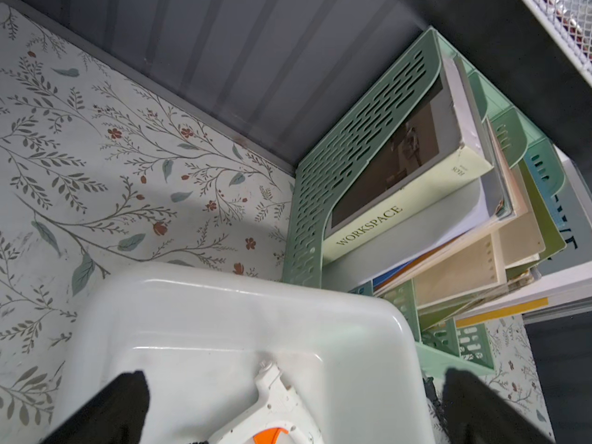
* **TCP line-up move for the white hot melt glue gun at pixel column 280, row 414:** Left: 1.1cm, then down: 23.8cm.
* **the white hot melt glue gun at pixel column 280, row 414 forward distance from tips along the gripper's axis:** 13.9cm.
